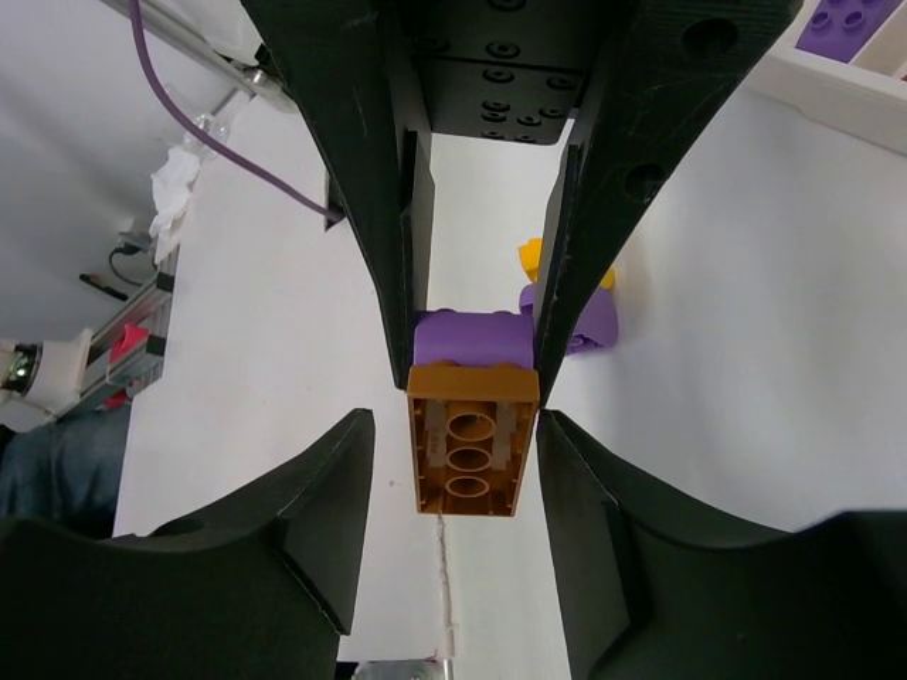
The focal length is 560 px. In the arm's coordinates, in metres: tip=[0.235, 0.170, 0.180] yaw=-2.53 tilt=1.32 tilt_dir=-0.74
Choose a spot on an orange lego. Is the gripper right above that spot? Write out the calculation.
Orange lego: at (471, 414)
Spot straight below the gripper: (453, 427)
Error right in the image ≈ 0.006 m
Error up in the image ≈ 0.003 m
Image right, in the arm's axes = (cos(yaw), sin(yaw)) = (cos(-2.53), sin(-2.53)) = (-0.819, -0.574)
Image up, in the arm's axes = (-sin(yaw), cos(yaw)) = (0.574, -0.819)
Move = error right × image right + error up × image up = 0.006 × (-0.819, -0.574) + 0.003 × (0.574, -0.819) = (-0.003, -0.006) m
Target = tip + move = (0.235, 0.170) + (-0.003, -0.006) = (0.232, 0.164) m
Length of the move = √((-0.003)² + (-0.006)²) = 0.007 m
Lined up (within 0.02 m)? 0.007 < 0.02, so yes
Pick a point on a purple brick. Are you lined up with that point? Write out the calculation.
Purple brick: at (468, 339)
Spot straight below the gripper: (453, 427)
Error right in the image ≈ 0.010 m
Error up in the image ≈ 0.021 m
Image right, in the arm's axes = (cos(yaw), sin(yaw)) = (cos(-2.53), sin(-2.53)) = (-0.819, -0.574)
Image up, in the arm's axes = (-sin(yaw), cos(yaw)) = (0.574, -0.819)
Move = error right × image right + error up × image up = 0.010 × (-0.819, -0.574) + 0.021 × (0.574, -0.819) = (0.004, -0.023) m
Target = tip + move = (0.235, 0.170) + (0.004, -0.023) = (0.239, 0.147) m
Length of the move = √(0.004² + (-0.023)²) = 0.023 m
Lined up (within 0.02 m)? 0.023 ≥ 0.02, so no
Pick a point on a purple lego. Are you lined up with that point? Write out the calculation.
Purple lego: at (842, 27)
Spot straight below the gripper: (453, 427)
Error right in the image ≈ 0.118 m
Error up in the image ≈ 0.219 m
Image right, in the arm's axes = (cos(yaw), sin(yaw)) = (cos(-2.53), sin(-2.53)) = (-0.819, -0.574)
Image up, in the arm's axes = (-sin(yaw), cos(yaw)) = (0.574, -0.819)
Move = error right × image right + error up × image up = 0.118 × (-0.819, -0.574) + 0.219 × (0.574, -0.819) = (0.029, -0.247) m
Target = tip + move = (0.235, 0.170) + (0.029, -0.247) = (0.264, -0.077) m
Length of the move = √(0.029² + (-0.247)²) = 0.249 m
Lined up (within 0.02 m)? 0.249 ≥ 0.02, so no
